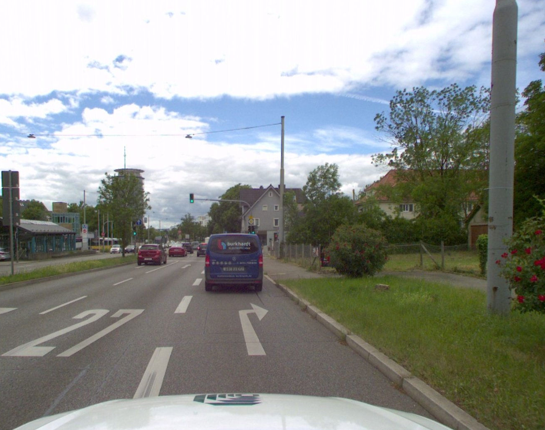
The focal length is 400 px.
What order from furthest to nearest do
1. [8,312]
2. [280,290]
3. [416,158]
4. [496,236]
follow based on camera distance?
1. [416,158]
2. [280,290]
3. [8,312]
4. [496,236]

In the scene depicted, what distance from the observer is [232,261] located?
469 inches

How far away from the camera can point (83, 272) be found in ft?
61.9

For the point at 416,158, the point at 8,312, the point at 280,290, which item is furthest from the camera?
the point at 416,158

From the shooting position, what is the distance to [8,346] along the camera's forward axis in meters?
5.43

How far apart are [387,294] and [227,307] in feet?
12.3

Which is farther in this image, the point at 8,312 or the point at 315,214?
the point at 315,214

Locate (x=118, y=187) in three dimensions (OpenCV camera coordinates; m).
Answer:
(-12.57, -2.18, 31.32)

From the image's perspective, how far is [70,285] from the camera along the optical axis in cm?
1377

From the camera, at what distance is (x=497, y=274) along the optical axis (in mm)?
5358

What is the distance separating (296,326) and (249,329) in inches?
36.3

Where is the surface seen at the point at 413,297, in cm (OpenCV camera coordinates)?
(268, 162, 821)

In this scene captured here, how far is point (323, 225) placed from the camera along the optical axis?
106ft

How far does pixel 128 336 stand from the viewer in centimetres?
634

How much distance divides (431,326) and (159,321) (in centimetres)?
478

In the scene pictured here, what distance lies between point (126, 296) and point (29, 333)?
16.2 feet

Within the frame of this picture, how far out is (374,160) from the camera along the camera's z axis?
138ft

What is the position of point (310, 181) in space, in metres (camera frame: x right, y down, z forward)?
(2.72, -2.56, 32.77)

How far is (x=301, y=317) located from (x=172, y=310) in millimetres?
2930

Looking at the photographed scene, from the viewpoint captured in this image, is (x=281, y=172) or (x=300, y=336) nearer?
(x=300, y=336)

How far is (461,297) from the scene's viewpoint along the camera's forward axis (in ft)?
28.7

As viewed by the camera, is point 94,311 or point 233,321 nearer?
point 233,321

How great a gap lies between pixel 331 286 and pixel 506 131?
5484 mm
